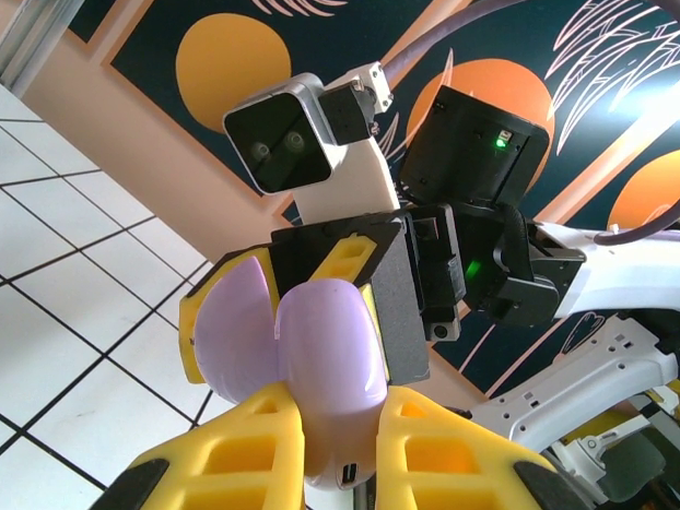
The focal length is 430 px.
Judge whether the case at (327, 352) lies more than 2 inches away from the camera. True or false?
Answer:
true
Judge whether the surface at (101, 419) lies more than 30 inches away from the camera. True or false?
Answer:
false
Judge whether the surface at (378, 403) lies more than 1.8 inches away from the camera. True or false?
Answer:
true
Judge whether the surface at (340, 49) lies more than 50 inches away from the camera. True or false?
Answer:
false
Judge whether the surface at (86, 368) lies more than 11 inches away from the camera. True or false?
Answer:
true
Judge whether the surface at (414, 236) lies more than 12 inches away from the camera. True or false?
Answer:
false
